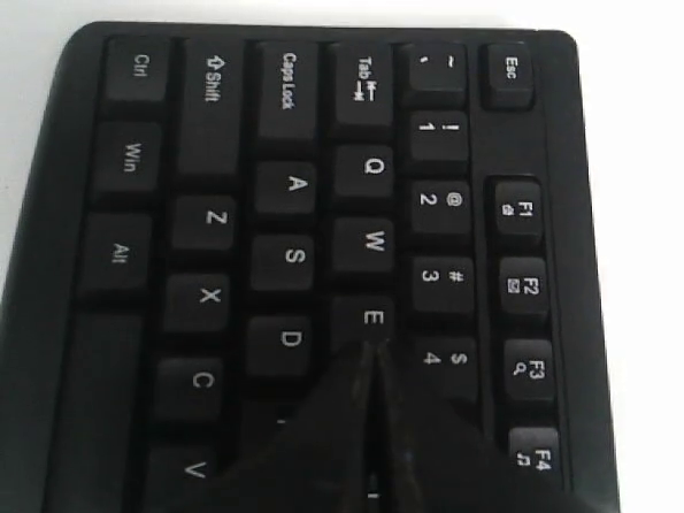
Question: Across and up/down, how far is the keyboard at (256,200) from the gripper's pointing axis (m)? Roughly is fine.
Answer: The gripper should go 0.03m to the left and 0.04m up.

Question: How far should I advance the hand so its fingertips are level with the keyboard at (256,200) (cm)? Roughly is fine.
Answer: Approx. 3cm.

